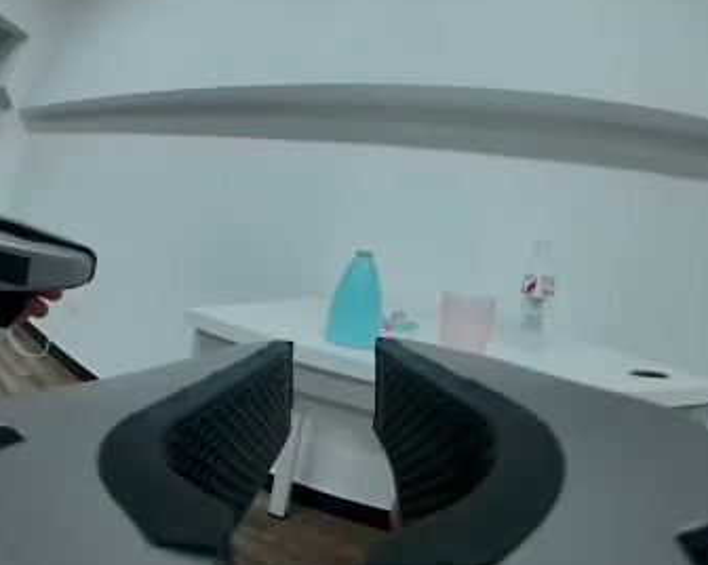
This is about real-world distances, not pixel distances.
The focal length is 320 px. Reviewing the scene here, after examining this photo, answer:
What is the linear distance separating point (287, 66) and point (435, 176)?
0.699 metres

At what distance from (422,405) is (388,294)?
97.2cm

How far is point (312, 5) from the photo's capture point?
98.2 centimetres

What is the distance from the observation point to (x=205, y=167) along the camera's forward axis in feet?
4.084

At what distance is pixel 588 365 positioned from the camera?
0.490 m

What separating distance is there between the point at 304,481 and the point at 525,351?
0.933 meters

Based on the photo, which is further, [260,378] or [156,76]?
[156,76]

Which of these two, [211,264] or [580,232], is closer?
[580,232]

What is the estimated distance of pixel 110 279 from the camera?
4.517 feet

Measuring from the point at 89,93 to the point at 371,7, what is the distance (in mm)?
1741

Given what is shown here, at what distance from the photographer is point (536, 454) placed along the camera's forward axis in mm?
60

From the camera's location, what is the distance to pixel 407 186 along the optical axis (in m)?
1.050

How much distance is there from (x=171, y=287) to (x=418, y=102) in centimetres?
125.2

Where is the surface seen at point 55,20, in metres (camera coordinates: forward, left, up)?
(1.536, 2.816, 2.209)

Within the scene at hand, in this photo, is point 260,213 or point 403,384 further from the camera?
point 260,213

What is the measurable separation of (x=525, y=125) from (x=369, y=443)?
47.38 inches

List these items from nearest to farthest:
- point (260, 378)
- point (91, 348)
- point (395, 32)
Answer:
point (260, 378) < point (395, 32) < point (91, 348)

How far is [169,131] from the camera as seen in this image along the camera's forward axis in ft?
4.292

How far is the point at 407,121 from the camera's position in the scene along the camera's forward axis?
41.15 inches

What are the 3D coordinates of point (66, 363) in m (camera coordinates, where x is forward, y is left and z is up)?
(1.462, 1.582, -0.571)

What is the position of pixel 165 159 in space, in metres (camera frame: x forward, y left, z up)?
(1.306, 0.920, 0.555)

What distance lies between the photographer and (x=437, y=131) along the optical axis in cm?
102.4

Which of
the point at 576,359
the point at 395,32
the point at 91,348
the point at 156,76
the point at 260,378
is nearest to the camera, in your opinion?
the point at 260,378
